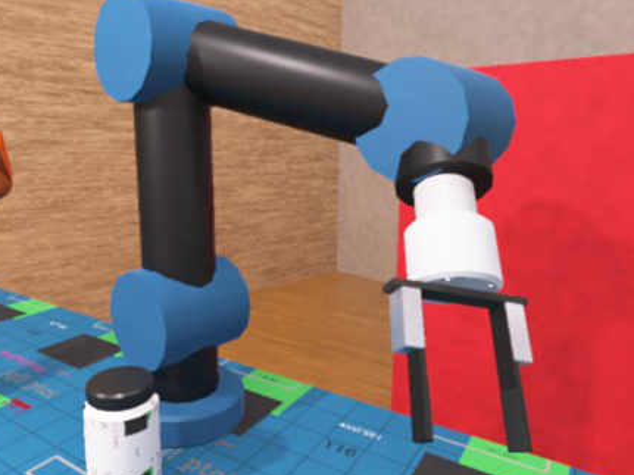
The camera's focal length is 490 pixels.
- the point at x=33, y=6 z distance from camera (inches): 88.2
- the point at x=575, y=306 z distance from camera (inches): 48.6
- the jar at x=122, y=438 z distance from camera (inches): 15.0
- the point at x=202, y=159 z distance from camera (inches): 19.0
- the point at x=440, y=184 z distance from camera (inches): 16.1
